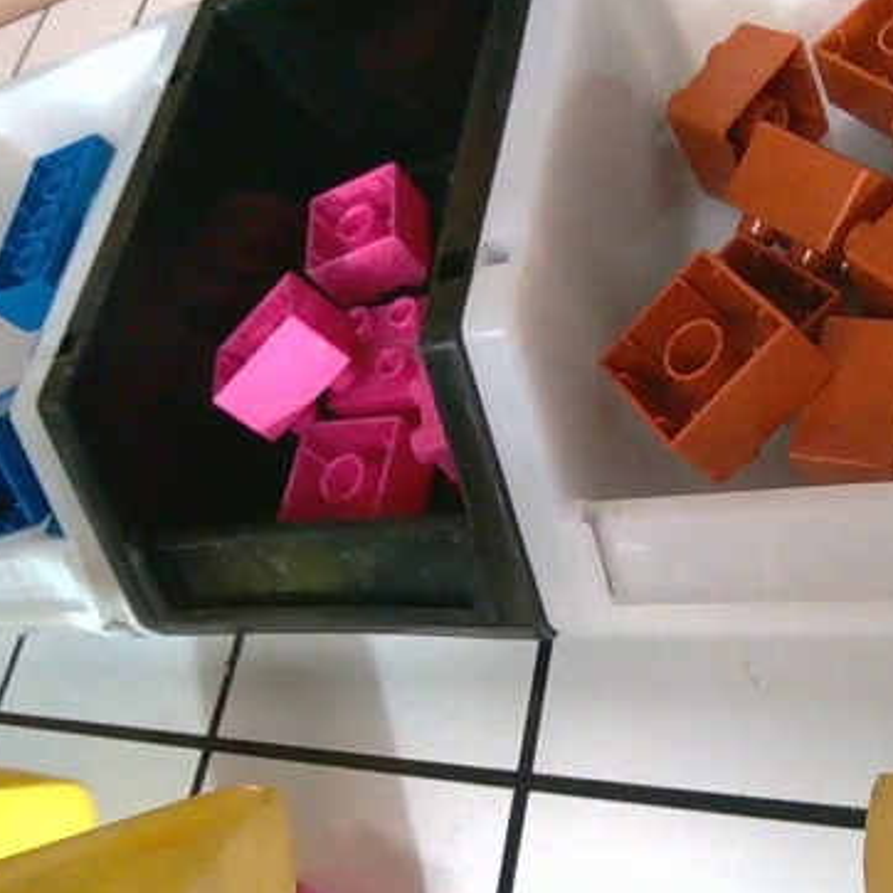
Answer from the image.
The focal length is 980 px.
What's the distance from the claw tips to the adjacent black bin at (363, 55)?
25.6 cm.
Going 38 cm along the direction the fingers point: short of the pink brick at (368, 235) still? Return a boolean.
False
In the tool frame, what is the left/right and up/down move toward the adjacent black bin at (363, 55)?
5.8 cm to the left and 5.5 cm up.
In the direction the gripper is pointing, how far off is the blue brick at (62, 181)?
27.7 cm.
